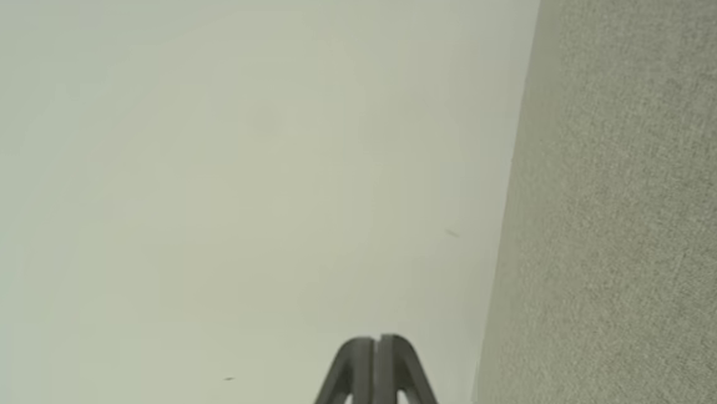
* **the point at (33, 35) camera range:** 57 centimetres.
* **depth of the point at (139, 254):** 64 centimetres.
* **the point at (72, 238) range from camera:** 63 centimetres.
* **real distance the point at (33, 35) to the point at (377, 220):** 35 centimetres.
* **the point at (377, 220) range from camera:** 63 centimetres.
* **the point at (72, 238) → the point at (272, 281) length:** 20 centimetres.
